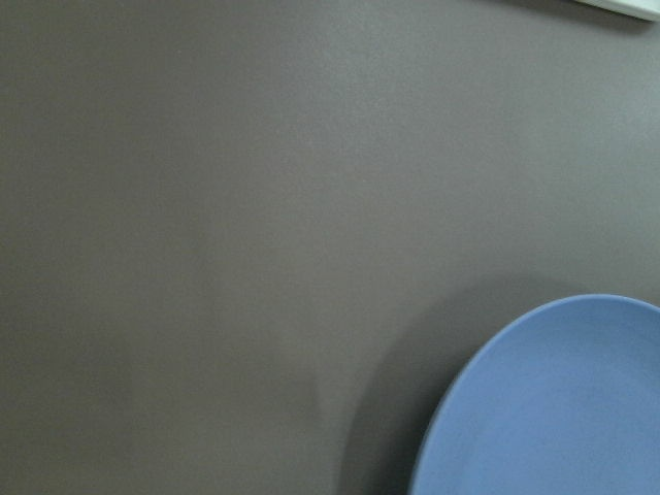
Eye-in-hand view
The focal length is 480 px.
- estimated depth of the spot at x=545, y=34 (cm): 30
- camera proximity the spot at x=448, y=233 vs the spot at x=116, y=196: spot at x=116, y=196
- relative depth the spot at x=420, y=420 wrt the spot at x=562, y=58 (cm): -8
